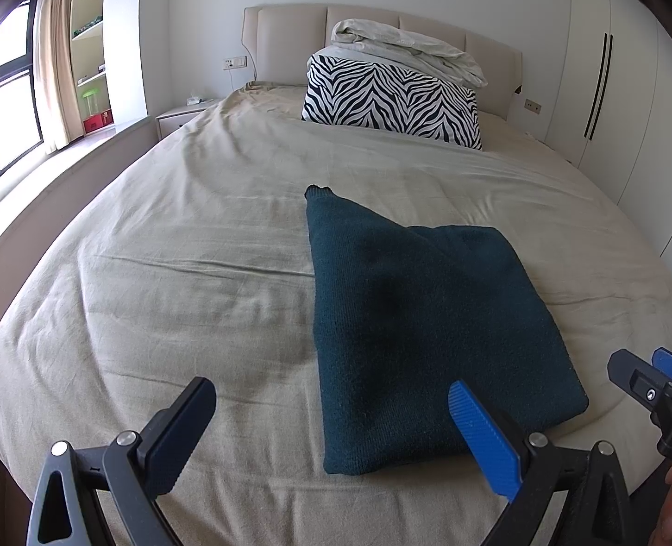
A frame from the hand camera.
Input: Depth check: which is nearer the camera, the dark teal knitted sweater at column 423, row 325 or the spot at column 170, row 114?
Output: The dark teal knitted sweater at column 423, row 325
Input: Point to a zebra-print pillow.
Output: column 392, row 97
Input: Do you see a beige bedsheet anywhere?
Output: Yes
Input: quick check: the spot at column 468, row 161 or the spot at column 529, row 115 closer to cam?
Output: The spot at column 468, row 161
